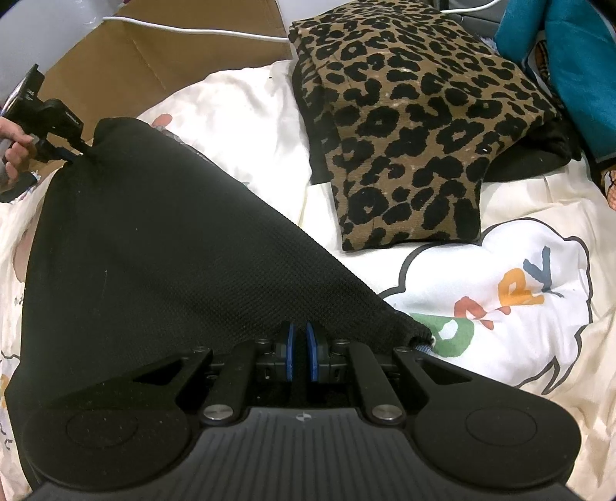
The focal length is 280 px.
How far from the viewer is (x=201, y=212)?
0.19 m

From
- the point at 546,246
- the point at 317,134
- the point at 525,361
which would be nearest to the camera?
the point at 525,361

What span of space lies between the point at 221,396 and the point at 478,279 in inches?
6.07

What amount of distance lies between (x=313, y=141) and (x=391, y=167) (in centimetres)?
6.8

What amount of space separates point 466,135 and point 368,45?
0.11m

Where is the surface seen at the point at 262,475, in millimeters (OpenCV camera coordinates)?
(-7, 36, 38)

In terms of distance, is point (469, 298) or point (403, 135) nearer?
point (469, 298)

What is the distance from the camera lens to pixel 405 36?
0.18m

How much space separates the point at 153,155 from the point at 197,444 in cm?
26.5

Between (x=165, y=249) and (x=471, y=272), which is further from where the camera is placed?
(x=165, y=249)

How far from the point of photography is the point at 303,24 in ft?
0.74

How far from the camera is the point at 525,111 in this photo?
0.469 feet

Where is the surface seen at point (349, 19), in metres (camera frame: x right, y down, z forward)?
(0.044, -0.239, 0.206)

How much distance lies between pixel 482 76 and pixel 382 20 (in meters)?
0.11

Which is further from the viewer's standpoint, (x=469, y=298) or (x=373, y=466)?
(x=469, y=298)

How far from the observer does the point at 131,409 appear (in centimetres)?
5.0

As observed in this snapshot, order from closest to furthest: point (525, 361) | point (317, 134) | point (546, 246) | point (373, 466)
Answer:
point (373, 466)
point (525, 361)
point (546, 246)
point (317, 134)

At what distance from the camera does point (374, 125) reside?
0.18 metres

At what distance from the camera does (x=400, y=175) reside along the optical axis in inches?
6.93

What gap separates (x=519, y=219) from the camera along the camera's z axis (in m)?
0.16

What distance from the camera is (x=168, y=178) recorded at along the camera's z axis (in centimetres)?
21.7

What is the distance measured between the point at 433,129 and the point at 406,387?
170 millimetres

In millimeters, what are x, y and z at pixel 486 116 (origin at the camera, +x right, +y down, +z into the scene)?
(125, -99, 150)
